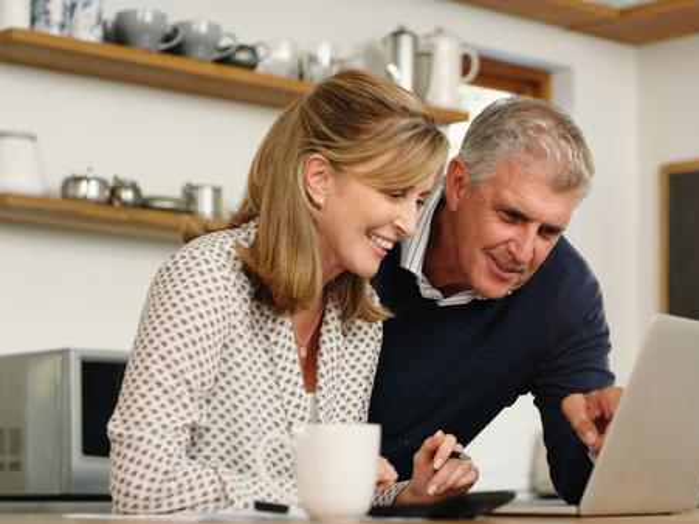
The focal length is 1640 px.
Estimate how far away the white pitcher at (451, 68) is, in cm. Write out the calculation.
Opposite edges: (446, 31), (446, 108)
Real size ≈ 22.2 cm
Size in the image = 108 - 31 = 77 px
Distance from the camera = focal length × real size / size in the image = 1640 × 22.2 / 77 = 472.8 cm
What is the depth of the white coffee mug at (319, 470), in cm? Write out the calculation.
Opposite edges: (255, 501), (373, 501)
Real size ≈ 11.8 cm
Size in the image = 373 - 255 = 118 px
Distance from the camera = focal length × real size / size in the image = 1640 × 11.8 / 118 = 164.0 cm
